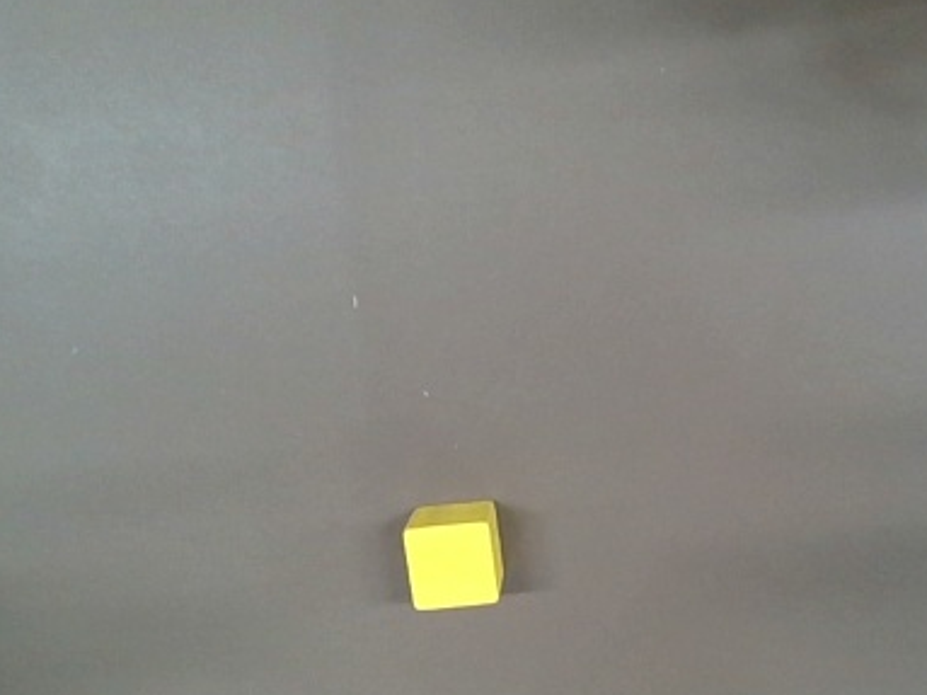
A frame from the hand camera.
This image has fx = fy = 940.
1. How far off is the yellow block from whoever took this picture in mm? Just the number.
527
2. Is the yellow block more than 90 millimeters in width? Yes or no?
No.
